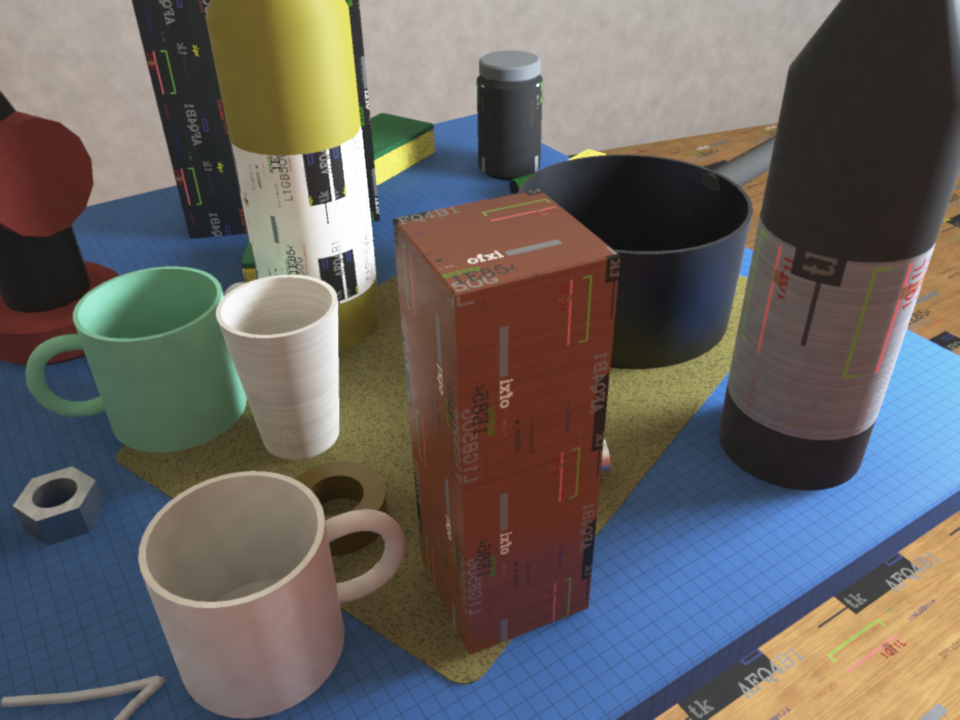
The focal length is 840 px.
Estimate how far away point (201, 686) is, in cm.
37.8
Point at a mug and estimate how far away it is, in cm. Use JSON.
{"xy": [246, 557], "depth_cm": 43.3}
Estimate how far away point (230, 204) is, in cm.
76.9
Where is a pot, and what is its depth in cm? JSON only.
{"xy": [657, 216], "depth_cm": 70.0}
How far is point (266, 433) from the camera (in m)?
0.52
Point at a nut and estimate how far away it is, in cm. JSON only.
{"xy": [65, 515], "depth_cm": 47.0}
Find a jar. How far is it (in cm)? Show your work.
Pixel: (509, 114)
Edge pixels: (510, 51), (510, 179)
Span in the image = 179 - 51 = 128 px
True span ≈ 12.5 cm
Depth = focal length * true span / span in the image = 840 * 12.5 / 128 = 82.0 cm
